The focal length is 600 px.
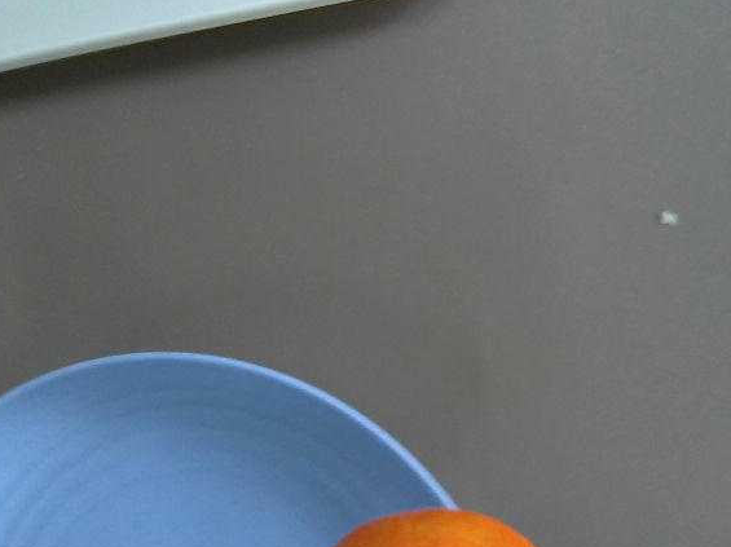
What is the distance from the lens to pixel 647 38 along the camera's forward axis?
0.712 ft

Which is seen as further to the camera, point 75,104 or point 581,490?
point 75,104

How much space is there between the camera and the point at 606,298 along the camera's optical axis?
214 mm

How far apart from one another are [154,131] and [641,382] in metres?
0.204

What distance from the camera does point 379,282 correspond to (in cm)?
22.2

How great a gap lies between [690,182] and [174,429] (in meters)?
0.206

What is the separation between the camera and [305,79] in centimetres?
22.9

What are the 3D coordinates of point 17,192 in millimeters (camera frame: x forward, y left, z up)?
(239, 137, 32)

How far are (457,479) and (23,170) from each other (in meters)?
0.205

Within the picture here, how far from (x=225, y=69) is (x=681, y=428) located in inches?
8.42

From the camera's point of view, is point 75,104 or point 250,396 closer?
point 250,396

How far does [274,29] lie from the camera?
0.758 ft

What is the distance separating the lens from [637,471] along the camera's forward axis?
0.209 metres

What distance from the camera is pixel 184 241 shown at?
0.231 m

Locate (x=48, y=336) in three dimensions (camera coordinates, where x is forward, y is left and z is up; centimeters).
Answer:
(23.5, 12.3, -2.5)

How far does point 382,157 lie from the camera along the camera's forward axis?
22.5cm

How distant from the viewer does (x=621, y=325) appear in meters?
0.213

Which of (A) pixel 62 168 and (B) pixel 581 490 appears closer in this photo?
(B) pixel 581 490

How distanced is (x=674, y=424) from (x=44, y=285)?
241mm

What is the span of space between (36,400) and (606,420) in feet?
0.648

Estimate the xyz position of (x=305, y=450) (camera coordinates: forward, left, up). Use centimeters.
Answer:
(20.9, 2.1, -6.2)
